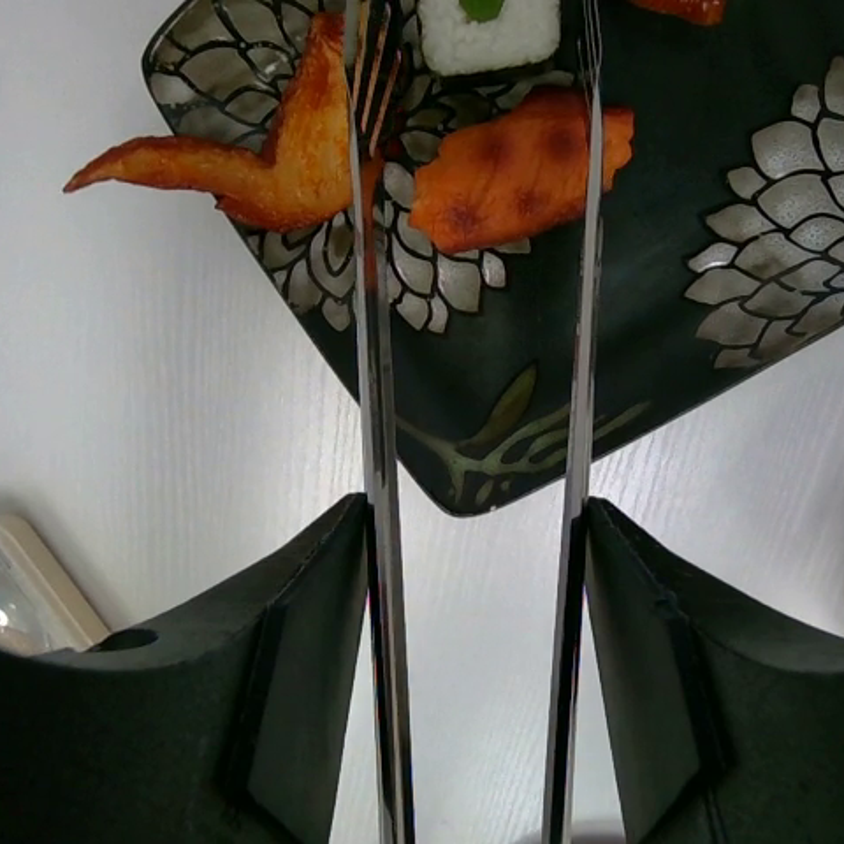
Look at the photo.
### does the gripper's pointing line pass within 4.5cm of the black tray @ (716, 178)
(yes/no)
no

### How far off is the black tray @ (716, 178) from whoever took this picture?
approx. 22.6cm

